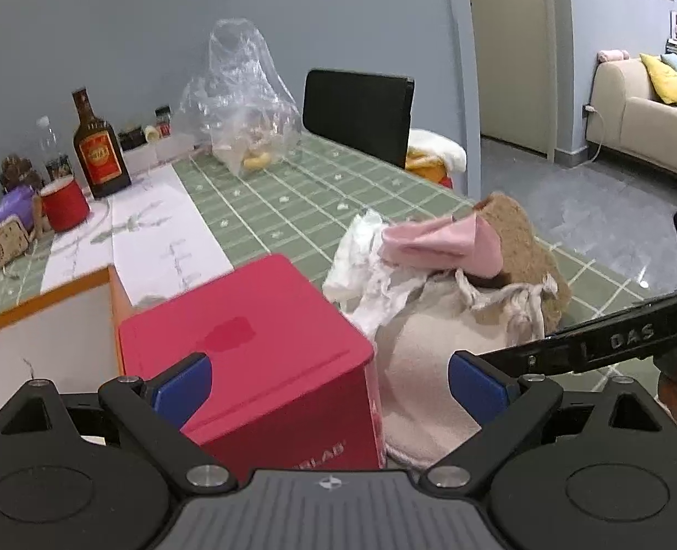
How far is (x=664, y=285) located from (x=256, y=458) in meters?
1.872

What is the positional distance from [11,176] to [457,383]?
1023 mm

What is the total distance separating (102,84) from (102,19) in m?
0.174

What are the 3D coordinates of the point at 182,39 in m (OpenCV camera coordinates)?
(-0.399, -0.605, 0.881)

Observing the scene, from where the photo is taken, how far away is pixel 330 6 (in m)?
1.044

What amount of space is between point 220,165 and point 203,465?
81.3cm

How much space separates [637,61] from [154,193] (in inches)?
127.00

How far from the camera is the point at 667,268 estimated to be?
144.6cm

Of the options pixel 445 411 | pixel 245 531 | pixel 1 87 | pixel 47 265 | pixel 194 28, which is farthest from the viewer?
pixel 194 28

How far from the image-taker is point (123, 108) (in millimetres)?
880

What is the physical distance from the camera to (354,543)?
4.5 centimetres

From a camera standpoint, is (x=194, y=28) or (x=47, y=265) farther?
(x=194, y=28)

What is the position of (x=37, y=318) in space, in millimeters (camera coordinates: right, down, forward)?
(-252, 39, 278)

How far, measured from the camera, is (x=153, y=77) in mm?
887

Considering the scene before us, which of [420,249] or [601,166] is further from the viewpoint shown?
[601,166]

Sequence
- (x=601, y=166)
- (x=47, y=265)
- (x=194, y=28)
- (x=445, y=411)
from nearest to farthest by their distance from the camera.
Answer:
(x=445, y=411) < (x=47, y=265) < (x=194, y=28) < (x=601, y=166)

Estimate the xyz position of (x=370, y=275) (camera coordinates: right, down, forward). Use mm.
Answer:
(25, 0, 321)

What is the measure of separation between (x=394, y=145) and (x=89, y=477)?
71.9cm

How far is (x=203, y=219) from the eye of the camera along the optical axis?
0.602 meters

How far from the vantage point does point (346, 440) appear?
0.671ft

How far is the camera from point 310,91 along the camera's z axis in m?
0.956

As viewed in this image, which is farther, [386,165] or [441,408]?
[386,165]

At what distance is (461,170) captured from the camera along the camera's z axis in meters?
1.140
